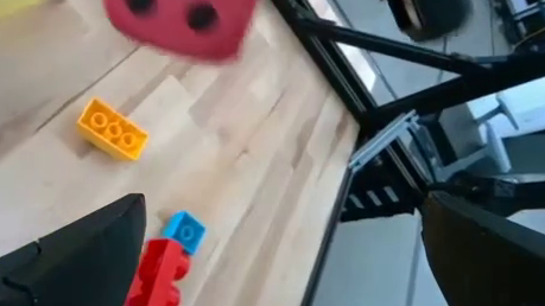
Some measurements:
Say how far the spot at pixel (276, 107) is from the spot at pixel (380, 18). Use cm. It comes to 279.5cm.
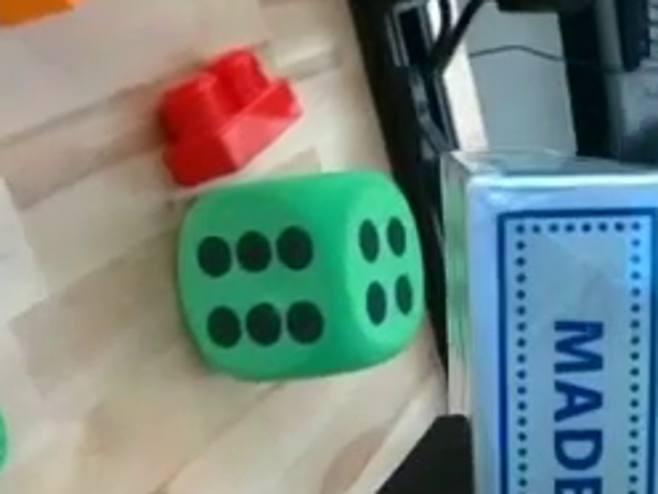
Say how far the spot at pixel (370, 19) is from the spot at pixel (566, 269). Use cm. It comes to 47.9cm.
